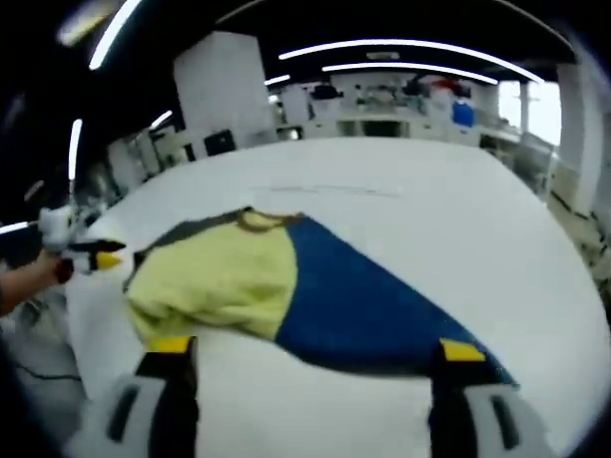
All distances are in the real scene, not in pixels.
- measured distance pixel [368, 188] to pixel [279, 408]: 0.400 metres
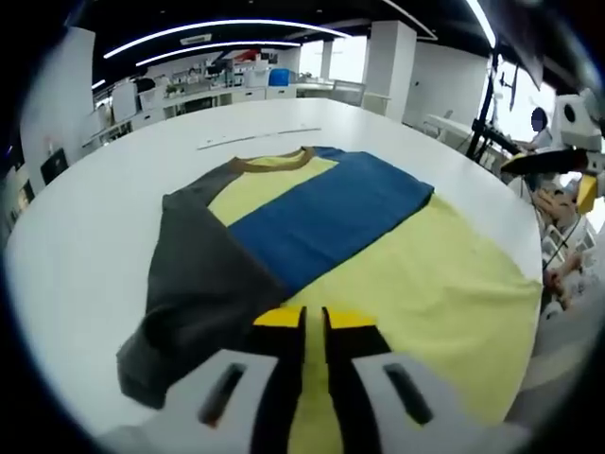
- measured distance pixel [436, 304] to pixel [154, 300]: 0.225 metres
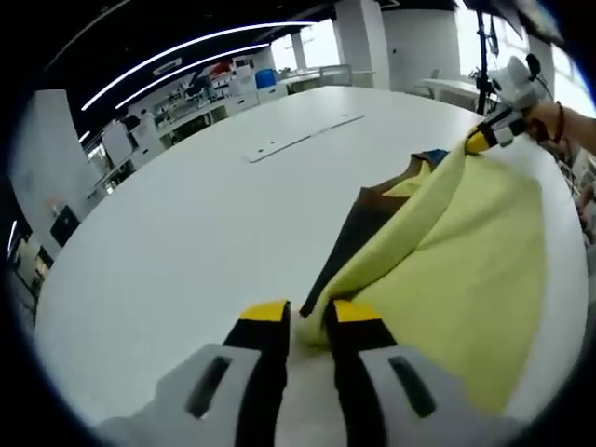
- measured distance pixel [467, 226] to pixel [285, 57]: 6.577 metres
